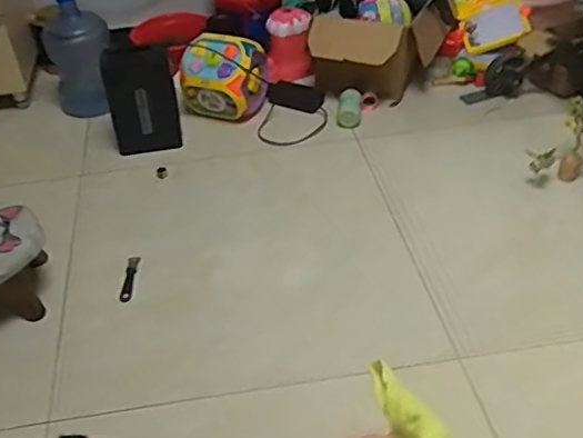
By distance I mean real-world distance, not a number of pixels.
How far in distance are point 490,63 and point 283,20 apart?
67.5cm

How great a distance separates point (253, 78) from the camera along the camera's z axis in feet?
6.307

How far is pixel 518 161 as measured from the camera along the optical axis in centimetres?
180.0

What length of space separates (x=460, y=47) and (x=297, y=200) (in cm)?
86.0

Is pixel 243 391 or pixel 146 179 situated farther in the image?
pixel 146 179

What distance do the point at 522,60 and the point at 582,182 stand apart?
0.516m

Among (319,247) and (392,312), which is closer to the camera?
(392,312)

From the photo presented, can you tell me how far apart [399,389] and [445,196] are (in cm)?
127.6

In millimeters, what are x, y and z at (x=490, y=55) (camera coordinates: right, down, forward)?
(653, -539, 2140)

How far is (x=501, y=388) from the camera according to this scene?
123.3 centimetres

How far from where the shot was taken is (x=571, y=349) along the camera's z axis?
1.342 metres

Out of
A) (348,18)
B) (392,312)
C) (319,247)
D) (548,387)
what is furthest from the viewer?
(348,18)

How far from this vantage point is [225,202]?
1.776 meters

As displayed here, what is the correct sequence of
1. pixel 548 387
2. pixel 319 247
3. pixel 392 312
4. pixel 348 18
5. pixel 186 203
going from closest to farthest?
1. pixel 548 387
2. pixel 392 312
3. pixel 319 247
4. pixel 186 203
5. pixel 348 18

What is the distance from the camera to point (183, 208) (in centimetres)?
175.4

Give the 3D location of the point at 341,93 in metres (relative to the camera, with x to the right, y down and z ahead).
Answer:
(0.152, -0.383, 1.965)

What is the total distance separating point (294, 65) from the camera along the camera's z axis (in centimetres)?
211.3

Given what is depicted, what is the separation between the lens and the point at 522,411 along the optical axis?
1.193 metres

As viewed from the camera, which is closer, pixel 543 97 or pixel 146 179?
pixel 146 179

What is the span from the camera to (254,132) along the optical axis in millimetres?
1932

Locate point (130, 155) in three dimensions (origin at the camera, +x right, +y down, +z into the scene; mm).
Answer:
(-476, -189, 1862)

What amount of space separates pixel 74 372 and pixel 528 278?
1.043 meters

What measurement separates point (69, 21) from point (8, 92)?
31.8 cm
